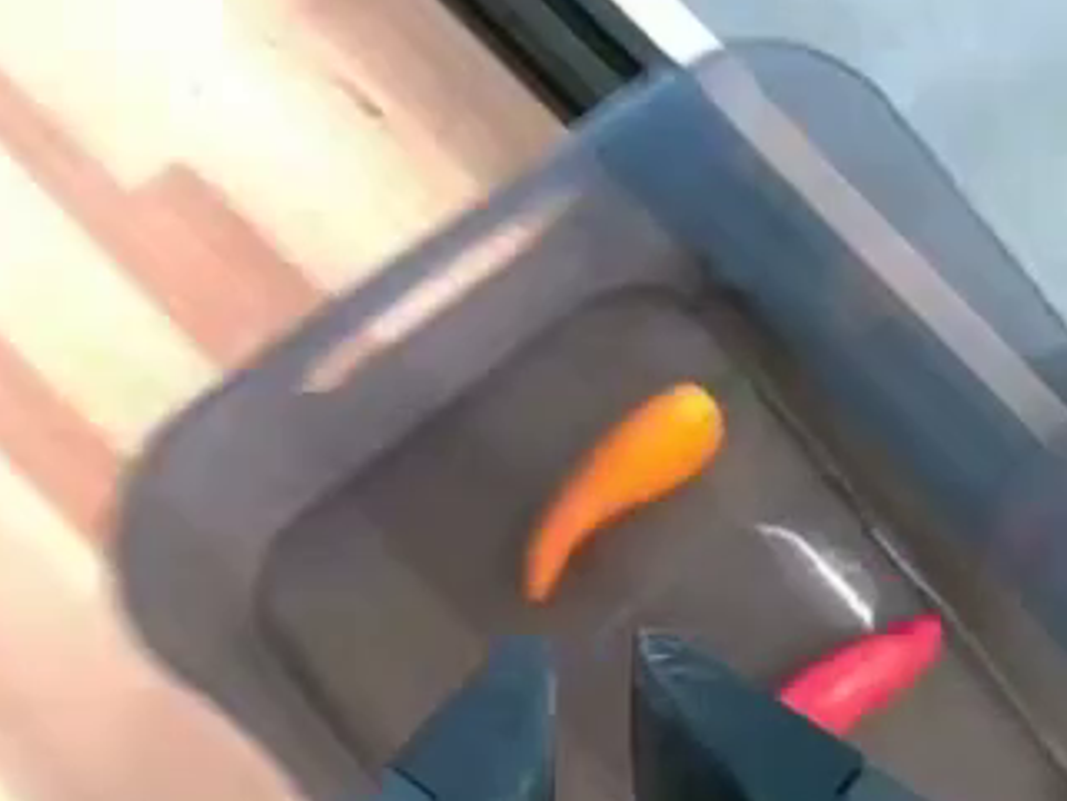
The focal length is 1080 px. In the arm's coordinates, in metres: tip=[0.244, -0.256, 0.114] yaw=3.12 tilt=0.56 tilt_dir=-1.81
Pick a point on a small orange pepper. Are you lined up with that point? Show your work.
Small orange pepper: at (663, 443)
Going straight down, the gripper lands at: (480, 685)
Error right in the image ≈ 0.037 m
Error up in the image ≈ 0.050 m
Image right, in the arm's axes = (cos(yaw), sin(yaw)) = (cos(3.12), sin(3.12)) = (-1.000, 0.022)
Image up, in the arm's axes = (-sin(yaw), cos(yaw)) = (-0.022, -1.000)
Move = error right · image right + error up · image up = 0.037 · (-1.000, 0.022) + 0.050 · (-0.022, -1.000) = (-0.038, -0.049) m
New position = tip + move = (0.244, -0.256) + (-0.038, -0.049) = (0.206, -0.305) m
Length of the move = √((-0.038)² + (-0.049)²) = 0.062 m
Lined up (within 0.02 m)? 0.062 ≥ 0.02, so no
